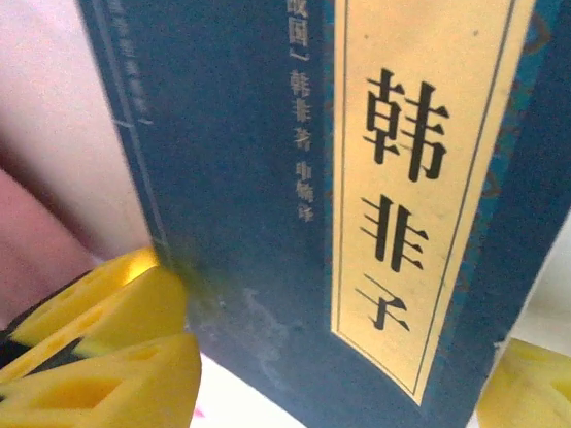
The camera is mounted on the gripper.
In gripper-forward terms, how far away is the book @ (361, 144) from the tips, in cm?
0.6

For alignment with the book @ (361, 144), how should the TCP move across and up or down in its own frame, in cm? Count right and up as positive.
0.5, 4.9

